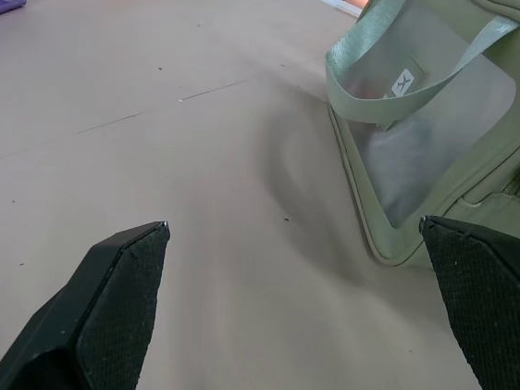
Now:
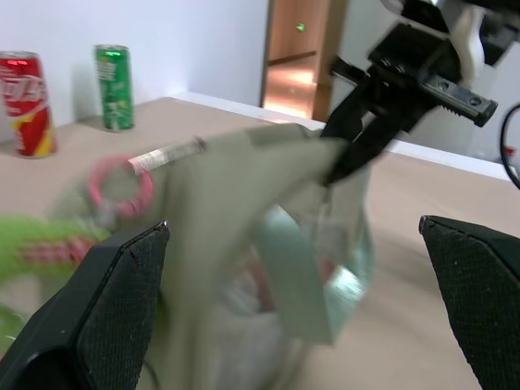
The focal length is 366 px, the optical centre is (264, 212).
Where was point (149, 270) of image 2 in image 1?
on the gripper
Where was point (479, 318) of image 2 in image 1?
on the gripper
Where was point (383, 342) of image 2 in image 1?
hidden
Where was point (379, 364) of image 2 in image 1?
hidden
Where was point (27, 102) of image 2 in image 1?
out of view
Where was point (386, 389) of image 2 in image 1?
hidden
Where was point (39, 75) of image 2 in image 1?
out of view
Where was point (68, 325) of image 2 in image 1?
on the gripper
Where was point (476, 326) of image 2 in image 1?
on the gripper
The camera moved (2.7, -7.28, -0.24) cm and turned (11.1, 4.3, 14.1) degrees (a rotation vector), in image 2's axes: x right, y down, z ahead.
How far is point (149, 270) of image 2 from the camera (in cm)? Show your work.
In image 1: it moves with the camera, so can't triangulate
Estimated depth ≈ 8.8 cm
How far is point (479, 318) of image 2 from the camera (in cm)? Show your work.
In image 1: it moves with the camera, so can't triangulate
Estimated depth ≈ 7.6 cm
